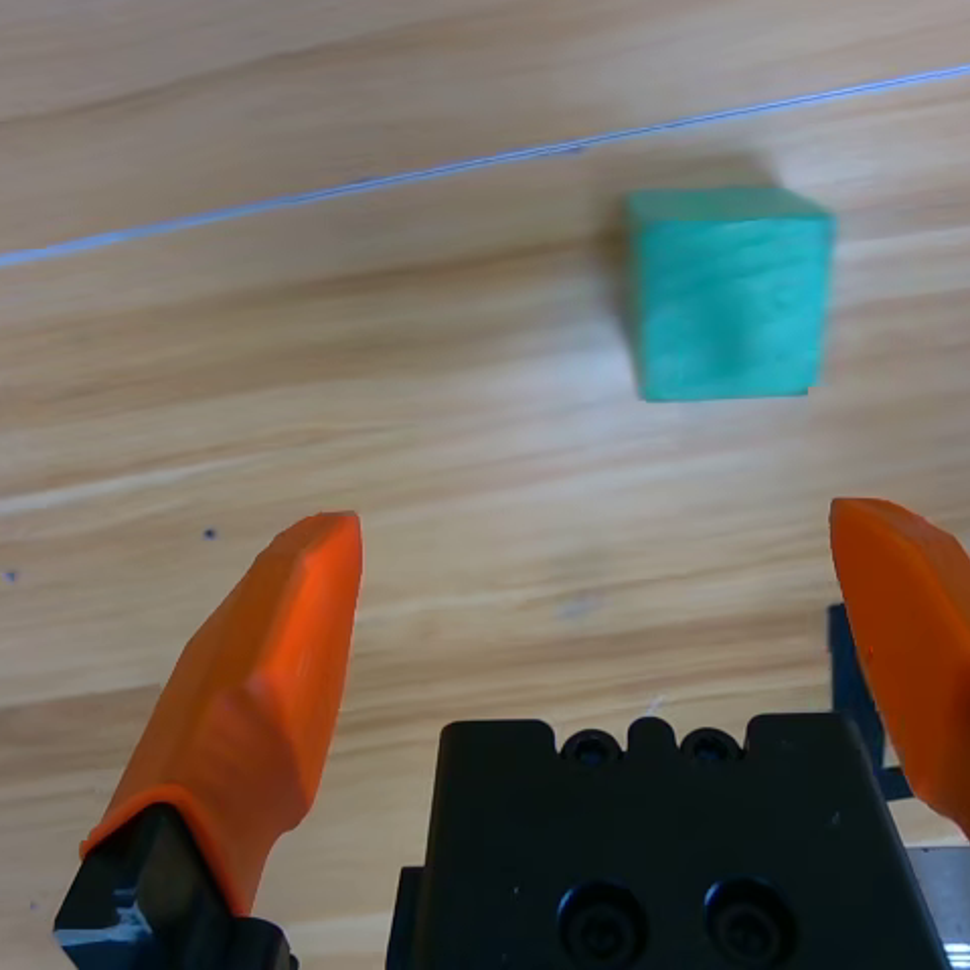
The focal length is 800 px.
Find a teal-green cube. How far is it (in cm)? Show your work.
Pixel: (732, 262)
Edges: (633, 296), (827, 289)
Span in pixels = sqrt((827 - 633)^2 + (296 - 289)^2) = 194 px
Actual span ≈ 4.1 cm
Distance = focal length * actual span / span in pixels = 800 * 4.1 / 194 = 16.9 cm
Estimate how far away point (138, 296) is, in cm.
20.8
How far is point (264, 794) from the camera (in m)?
0.095
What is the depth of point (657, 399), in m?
0.182
